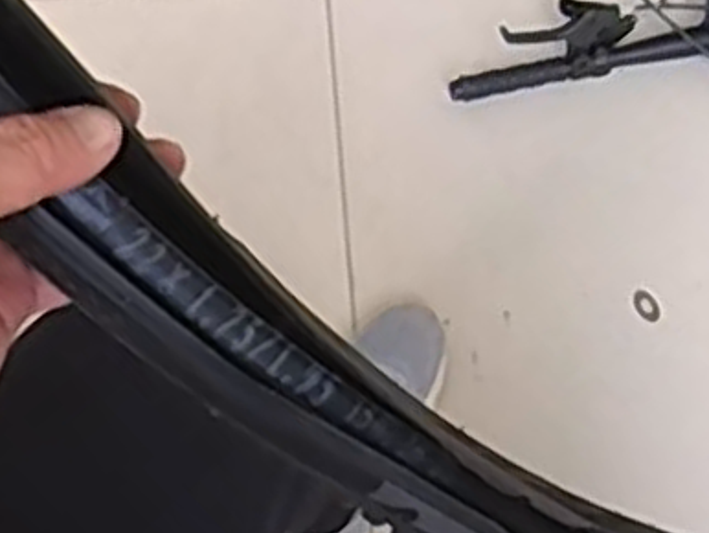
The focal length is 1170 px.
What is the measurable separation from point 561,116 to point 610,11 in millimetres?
111

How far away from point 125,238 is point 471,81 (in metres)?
0.838

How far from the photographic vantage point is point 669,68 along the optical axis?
1.173m

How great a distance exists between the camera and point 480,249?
1123mm

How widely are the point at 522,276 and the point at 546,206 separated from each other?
0.077 metres

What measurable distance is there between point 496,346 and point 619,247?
6.14 inches

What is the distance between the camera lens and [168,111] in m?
1.194

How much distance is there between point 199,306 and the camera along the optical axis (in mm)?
382

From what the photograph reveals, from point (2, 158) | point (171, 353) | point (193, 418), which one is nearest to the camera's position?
point (2, 158)

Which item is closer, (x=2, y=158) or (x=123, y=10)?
(x=2, y=158)

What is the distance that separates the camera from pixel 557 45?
117.1cm

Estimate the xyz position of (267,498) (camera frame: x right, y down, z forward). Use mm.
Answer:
(-41, 110, 556)

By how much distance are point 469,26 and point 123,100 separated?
2.787 feet

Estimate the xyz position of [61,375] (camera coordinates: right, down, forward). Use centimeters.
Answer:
(-12.8, 4.9, 53.2)

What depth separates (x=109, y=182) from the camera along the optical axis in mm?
378

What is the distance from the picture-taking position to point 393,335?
104.6cm

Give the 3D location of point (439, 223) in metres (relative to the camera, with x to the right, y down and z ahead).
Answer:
(0.083, -0.041, 1.136)

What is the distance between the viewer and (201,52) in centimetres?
122.4

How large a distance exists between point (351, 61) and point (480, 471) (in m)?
0.887

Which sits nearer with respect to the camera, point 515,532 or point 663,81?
point 515,532

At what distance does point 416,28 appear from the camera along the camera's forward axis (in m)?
1.214

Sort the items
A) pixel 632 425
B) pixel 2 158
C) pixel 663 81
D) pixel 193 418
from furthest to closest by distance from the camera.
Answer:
pixel 663 81, pixel 632 425, pixel 193 418, pixel 2 158

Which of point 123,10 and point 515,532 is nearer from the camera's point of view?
point 515,532
